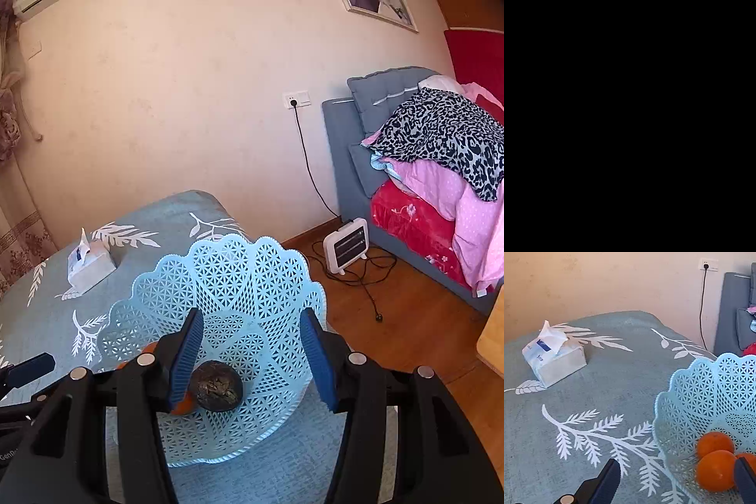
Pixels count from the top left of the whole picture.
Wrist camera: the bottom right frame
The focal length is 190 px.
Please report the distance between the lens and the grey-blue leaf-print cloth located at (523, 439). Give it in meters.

0.233 m, roughly.

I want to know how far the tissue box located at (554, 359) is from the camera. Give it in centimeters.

30.8 cm.

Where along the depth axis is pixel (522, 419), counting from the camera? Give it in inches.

I'd estimate 10.3 in.

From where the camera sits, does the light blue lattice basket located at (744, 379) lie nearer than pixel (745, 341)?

yes

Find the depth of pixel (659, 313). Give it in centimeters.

Somewhere near 124.7 cm.

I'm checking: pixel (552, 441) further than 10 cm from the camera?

yes

